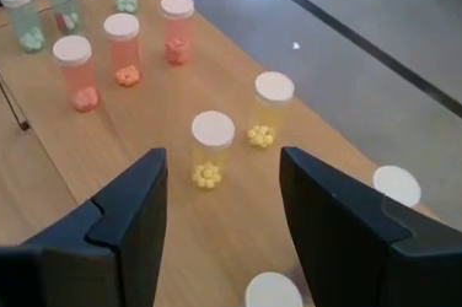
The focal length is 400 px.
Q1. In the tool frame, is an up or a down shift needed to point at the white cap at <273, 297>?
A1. down

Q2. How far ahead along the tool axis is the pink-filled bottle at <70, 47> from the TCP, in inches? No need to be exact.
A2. 7 in

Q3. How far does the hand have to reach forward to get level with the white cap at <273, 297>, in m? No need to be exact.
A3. 0.04 m

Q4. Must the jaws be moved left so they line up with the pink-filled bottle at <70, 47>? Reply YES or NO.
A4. YES

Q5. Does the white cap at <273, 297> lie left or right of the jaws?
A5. right

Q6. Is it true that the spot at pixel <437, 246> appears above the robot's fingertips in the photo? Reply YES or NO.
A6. NO

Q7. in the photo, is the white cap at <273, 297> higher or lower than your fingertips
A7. lower

